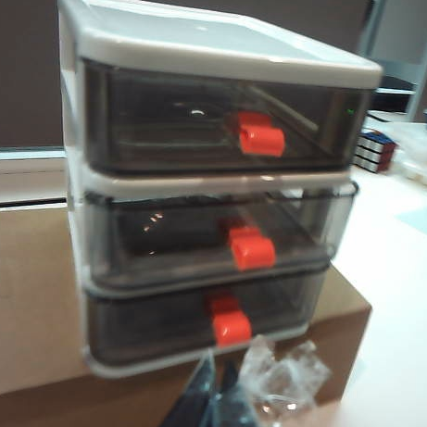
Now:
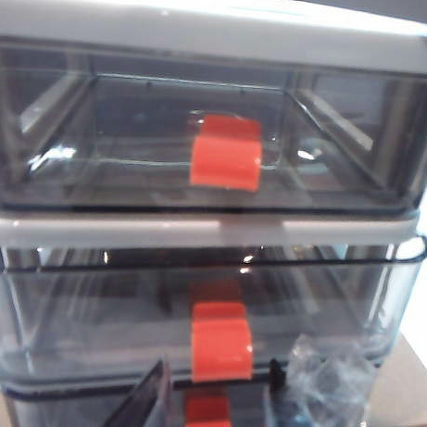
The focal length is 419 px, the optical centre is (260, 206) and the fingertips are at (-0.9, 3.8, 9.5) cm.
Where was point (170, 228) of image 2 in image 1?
[217, 182]
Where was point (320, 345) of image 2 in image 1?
[295, 256]
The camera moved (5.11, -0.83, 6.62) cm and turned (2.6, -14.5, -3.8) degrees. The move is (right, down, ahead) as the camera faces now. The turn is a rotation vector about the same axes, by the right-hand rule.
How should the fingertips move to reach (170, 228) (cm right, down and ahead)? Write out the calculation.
Same point in image 1: (217, 182)
Lens distortion: small
Without the rotation = (217, 182) rotated by (-2.6, 14.5, 3.8) degrees = (325, 202)
Parallax in x = 325 - 170 = 155 px
Pixels from centre = 325 - 260 = 65 px
Depth = (focal length · move right - pixels from centre · move ahead) / parallax = (419 · 5.11 - 65 · 6.62) / 155 = (2141.09 - 430.3) / 155 = 1710.79 / 155 = 11.0 cm
Right of the camera = (x - centre x) · depth / focal length = (170 - 260) · 11.0 / 419 = -2.4 cm
Down from the camera = (y - centre y) · depth / focal length = (228 - 206) · 11.0 / 419 = 0.6 cm
From the fingertips = (right, down, depth) - fingertips = (-2.4, 0.6, 11.0) - (-0.9, 3.8, 9.5) = (-1.5, -3.2, 1.5) cm
Between the fingers? no
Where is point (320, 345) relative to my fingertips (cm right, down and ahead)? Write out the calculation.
Same point in image 1: (295, 256)
Lens distortion: small
Without the rotation = (295, 256) rotated by (-2.6, 14.5, 3.8) degrees = (403, 285)
Parallax in x = 403 - 320 = 83 px
Pixels from centre = 403 - 260 = 143 px
Depth = (focal length · move right - pixels from centre · move ahead) / parallax = (419 · 5.11 - 143 · 6.62) / 83 = (2141.09 - 946.66) / 83 = 1194.43 / 83 = 14.4 cm
Right of the camera = (x - centre x) · depth / focal length = (320 - 260) · 14.4 / 419 = 2.1 cm
Down from the camera = (y - centre y) · depth / focal length = (345 - 206) · 14.4 / 419 = 4.8 cm
From the fingertips = (right, down, depth) - fingertips = (2.1, 4.8, 14.4) - (-0.9, 3.8, 9.5) = (3.0, 1.0, 4.9) cm
Between the fingers? no
